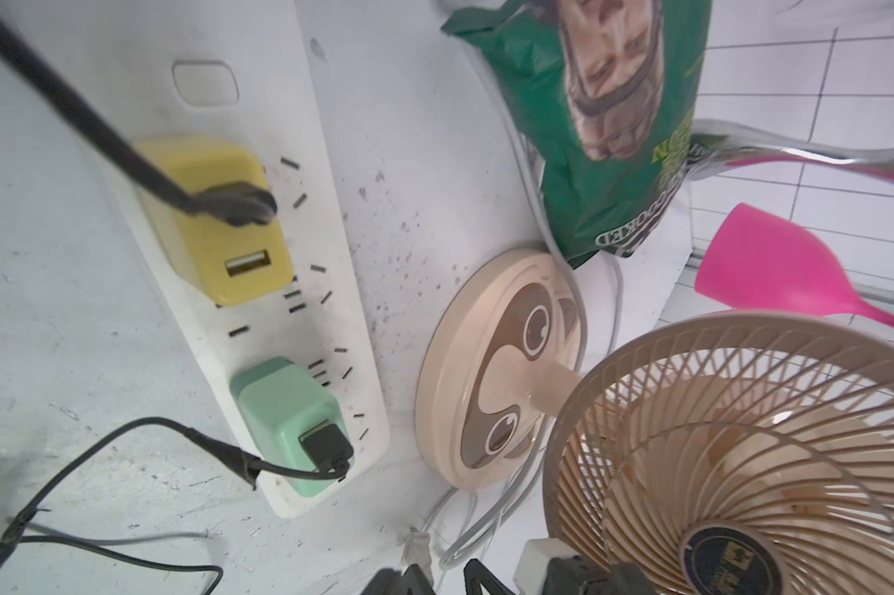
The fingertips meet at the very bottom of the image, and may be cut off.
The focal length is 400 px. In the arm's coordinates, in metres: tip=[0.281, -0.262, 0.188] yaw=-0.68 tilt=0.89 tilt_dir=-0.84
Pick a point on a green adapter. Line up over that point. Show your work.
Green adapter: pixel (289, 424)
Where the gripper would land: (210, 343)
Error right in the picture ≈ 0.004 m
Error up in the picture ≈ -0.017 m
Picture right, in the arm's axes = (cos(yaw), sin(yaw)) = (cos(-0.68), sin(-0.68)) = (0.778, -0.629)
Picture up, in the arm's axes = (-sin(yaw), cos(yaw)) = (0.629, 0.778)
Move = error right · picture right + error up · picture up = 0.004 · (0.778, -0.629) + (-0.017) · (0.629, 0.778) = (-0.008, -0.016) m
Target = tip + move = (0.281, -0.262) + (-0.008, -0.016) = (0.273, -0.278) m
Length of the move = √((-0.008)² + (-0.016)²) = 0.018 m
Lined up to begin with (within 0.02 m)? 0.018 < 0.02, so yes
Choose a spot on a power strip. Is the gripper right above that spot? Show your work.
Power strip: pixel (267, 109)
Where the gripper would land: (210, 343)
Error right in the picture ≈ 0.053 m
Error up in the picture ≈ 0.083 m
Picture right, in the arm's axes = (cos(yaw), sin(yaw)) = (cos(-0.68), sin(-0.68)) = (0.778, -0.629)
Picture up, in the arm's axes = (-sin(yaw), cos(yaw)) = (0.629, 0.778)
Move = error right · picture right + error up · picture up = 0.053 · (0.778, -0.629) + 0.083 · (0.629, 0.778) = (0.093, 0.031) m
Target = tip + move = (0.281, -0.262) + (0.093, 0.031) = (0.374, -0.231) m
Length of the move = √(0.093² + 0.031²) = 0.098 m
Lined up (within 0.02 m)? 0.098 ≥ 0.02, so no
